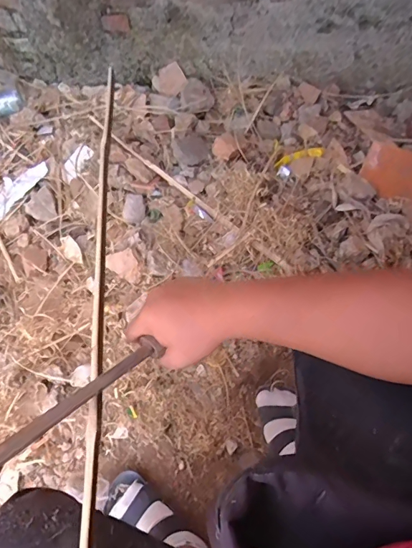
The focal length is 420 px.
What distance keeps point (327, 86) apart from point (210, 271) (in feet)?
2.25

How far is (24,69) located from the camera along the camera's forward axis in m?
1.23

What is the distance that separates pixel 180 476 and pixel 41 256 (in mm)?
557

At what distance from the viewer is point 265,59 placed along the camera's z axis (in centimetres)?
119.1

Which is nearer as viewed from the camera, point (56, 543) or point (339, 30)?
point (56, 543)

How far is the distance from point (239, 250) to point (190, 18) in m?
0.64

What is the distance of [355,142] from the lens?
1.11 m

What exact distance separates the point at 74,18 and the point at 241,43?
43.9cm

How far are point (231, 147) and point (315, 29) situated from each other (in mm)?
410

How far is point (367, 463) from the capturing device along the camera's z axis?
1.311 feet

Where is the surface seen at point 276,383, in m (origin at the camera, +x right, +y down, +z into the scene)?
(0.141, 0.222, 0.831)

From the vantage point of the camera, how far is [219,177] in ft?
3.26

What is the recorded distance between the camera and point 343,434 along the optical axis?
0.42 meters

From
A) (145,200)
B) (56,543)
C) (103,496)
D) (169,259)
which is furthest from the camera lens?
(145,200)

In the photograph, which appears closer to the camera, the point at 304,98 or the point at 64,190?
the point at 64,190

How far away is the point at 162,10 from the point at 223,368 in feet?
3.01

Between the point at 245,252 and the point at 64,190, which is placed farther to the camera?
the point at 64,190

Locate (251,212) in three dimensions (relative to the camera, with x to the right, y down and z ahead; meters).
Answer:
(0.101, -0.134, 0.937)

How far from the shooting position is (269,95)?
1.17m

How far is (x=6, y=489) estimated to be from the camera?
2.355 feet

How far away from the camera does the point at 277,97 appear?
1.19 metres

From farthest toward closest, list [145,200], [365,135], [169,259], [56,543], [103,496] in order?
[365,135] > [145,200] > [169,259] > [103,496] > [56,543]

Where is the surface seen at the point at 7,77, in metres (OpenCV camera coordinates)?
(-0.586, -0.578, 1.245)
